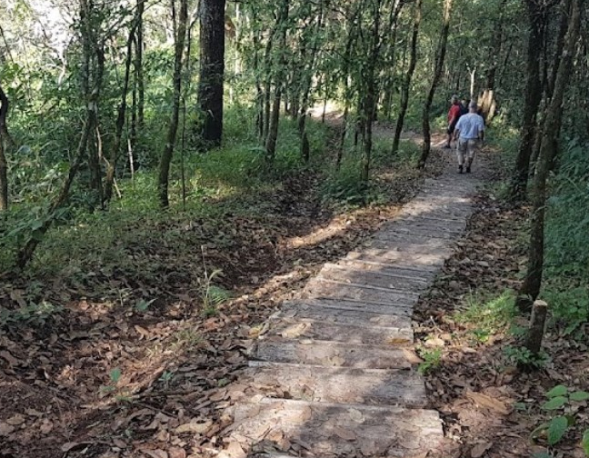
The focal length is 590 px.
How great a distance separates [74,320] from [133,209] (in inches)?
123

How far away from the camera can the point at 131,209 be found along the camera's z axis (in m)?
8.95

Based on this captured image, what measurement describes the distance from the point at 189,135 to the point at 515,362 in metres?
10.0

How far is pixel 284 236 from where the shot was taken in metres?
9.53

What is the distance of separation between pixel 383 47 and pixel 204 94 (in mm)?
4229

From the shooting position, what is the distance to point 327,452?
3.85m

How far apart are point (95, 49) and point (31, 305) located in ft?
9.61

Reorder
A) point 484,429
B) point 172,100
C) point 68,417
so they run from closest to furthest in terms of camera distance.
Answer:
point 484,429
point 68,417
point 172,100

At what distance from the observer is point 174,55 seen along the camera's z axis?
9122mm

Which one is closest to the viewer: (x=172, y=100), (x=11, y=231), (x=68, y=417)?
(x=68, y=417)

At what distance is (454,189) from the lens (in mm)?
12179

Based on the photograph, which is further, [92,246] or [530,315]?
[92,246]

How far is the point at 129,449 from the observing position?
4092mm

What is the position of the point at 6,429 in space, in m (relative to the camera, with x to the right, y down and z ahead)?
(-2.14, 1.49, 4.68)

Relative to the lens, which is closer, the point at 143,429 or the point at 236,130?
the point at 143,429

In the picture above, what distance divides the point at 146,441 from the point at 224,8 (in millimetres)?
10587

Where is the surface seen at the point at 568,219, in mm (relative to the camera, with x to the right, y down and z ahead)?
(3777, -128, 7827)

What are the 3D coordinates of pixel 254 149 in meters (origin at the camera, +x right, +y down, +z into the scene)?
(-0.83, -1.67, 12.23)

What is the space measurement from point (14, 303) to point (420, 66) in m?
30.7

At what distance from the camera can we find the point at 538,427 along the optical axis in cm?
402

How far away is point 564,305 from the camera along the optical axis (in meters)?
5.53

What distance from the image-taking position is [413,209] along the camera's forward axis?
10449mm

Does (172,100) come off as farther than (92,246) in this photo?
Yes
